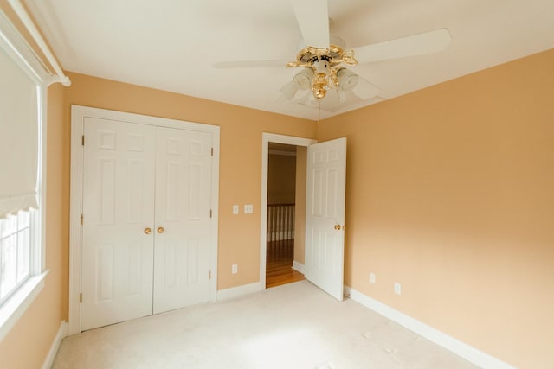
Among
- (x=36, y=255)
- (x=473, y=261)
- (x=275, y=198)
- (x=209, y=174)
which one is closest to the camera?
(x=36, y=255)

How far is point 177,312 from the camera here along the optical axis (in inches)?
104

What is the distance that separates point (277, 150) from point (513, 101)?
515 centimetres

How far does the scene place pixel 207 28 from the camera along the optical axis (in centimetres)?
157

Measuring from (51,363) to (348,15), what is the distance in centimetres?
321

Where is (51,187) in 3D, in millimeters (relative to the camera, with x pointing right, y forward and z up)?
(-1733, 1849, -27)

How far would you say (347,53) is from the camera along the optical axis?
1.29 meters

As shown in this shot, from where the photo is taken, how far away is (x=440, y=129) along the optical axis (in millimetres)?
2268

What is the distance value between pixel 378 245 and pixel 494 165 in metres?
1.35

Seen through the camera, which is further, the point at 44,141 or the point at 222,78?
the point at 222,78

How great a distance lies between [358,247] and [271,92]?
2151 millimetres

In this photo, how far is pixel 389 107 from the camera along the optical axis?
2699mm

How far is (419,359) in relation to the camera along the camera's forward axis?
2.01m

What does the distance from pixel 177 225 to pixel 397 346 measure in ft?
8.09

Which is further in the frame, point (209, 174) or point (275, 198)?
point (275, 198)

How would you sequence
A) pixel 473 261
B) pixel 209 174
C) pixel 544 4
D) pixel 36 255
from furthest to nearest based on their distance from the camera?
pixel 209 174, pixel 473 261, pixel 36 255, pixel 544 4

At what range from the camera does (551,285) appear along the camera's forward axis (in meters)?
1.66

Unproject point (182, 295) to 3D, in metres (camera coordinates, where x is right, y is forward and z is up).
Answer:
(-1.08, 2.74, -1.27)

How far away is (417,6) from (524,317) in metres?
2.28

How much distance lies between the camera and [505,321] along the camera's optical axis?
6.10 ft

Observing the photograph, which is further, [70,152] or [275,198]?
[275,198]

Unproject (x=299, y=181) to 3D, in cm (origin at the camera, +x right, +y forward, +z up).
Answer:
(38, 412, 4)

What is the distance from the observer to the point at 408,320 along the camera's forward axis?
2.47 meters
